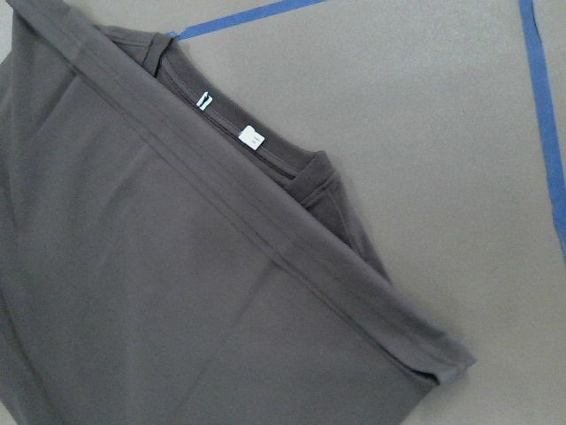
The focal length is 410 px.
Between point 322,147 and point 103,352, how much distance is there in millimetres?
251

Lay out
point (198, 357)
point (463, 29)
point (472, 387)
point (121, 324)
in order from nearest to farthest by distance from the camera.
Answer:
point (472, 387)
point (463, 29)
point (198, 357)
point (121, 324)

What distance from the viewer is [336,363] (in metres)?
0.289

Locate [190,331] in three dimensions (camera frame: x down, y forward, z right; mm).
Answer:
(95, 322, -74)

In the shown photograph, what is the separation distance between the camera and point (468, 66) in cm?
28.1

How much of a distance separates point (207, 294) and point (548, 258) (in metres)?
0.239

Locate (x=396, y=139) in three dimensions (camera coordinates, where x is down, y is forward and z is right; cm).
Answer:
(-5.1, 29.1, 8.0)

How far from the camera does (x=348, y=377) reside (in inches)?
11.30

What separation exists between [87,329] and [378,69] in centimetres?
32.0

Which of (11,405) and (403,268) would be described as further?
(11,405)

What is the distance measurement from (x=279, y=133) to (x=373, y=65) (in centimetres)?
8.5

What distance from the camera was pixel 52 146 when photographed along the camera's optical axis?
38.1cm

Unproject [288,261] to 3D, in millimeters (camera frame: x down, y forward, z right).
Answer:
(38, 305, 3)

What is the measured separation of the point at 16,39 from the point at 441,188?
1.372 ft

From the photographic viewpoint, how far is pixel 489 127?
0.273m

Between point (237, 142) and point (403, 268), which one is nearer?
point (403, 268)

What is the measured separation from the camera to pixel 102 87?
0.366 meters

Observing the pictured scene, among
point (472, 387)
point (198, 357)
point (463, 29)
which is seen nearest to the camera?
point (472, 387)

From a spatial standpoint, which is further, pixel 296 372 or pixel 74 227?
pixel 74 227

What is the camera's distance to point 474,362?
264mm

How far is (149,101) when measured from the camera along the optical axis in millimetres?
347

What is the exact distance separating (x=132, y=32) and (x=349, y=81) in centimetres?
20.3

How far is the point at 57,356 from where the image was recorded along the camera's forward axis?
360 millimetres
